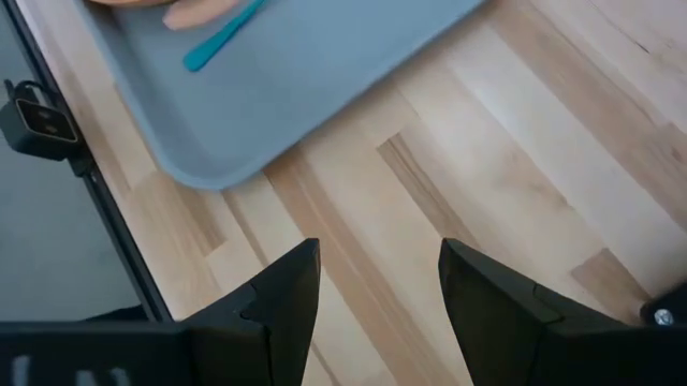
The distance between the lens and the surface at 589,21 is 268 millimeters.
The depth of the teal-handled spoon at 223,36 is 337 millimeters.
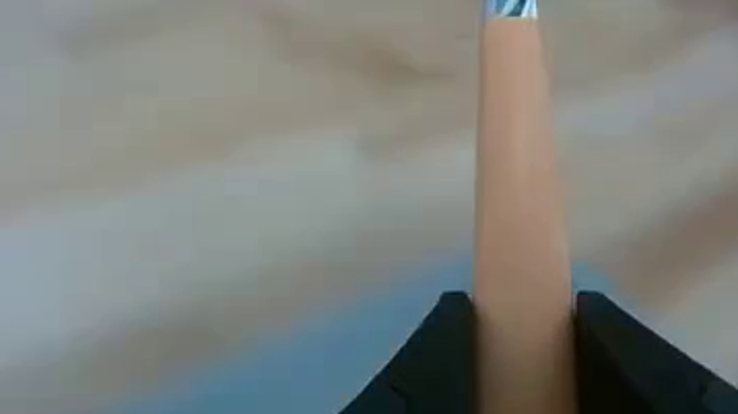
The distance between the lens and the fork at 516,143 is 90 millimeters.
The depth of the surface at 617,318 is 91 millimeters.
